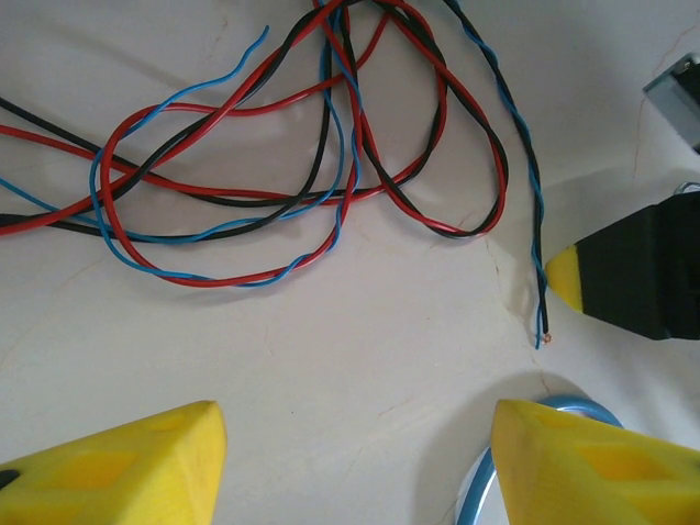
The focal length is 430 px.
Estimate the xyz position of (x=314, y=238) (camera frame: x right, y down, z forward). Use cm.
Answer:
(-1.7, -1.1, 21.1)

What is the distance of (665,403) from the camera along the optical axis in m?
0.281

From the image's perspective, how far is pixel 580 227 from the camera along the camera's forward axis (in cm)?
26.6

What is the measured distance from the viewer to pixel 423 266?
0.751 ft

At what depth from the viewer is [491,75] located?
0.824 ft

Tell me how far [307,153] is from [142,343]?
114 mm

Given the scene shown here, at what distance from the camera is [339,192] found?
214 millimetres

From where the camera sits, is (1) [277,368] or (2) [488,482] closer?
(1) [277,368]

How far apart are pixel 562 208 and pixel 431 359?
0.413ft

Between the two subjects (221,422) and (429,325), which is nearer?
(221,422)

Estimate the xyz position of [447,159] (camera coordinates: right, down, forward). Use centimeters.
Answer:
(5.4, -5.7, 23.8)

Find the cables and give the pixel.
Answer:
[329, 199]

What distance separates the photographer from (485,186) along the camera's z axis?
0.803 ft

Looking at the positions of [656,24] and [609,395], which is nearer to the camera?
[609,395]

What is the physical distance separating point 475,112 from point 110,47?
18.1 centimetres

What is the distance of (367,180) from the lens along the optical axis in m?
0.221

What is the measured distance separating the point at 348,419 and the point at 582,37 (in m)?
0.277

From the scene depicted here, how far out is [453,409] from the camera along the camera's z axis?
9.04 inches
